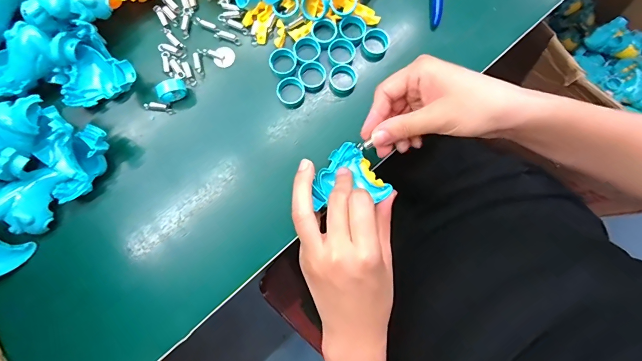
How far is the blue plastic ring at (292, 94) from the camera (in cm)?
33.0
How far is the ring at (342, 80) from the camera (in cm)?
33.4
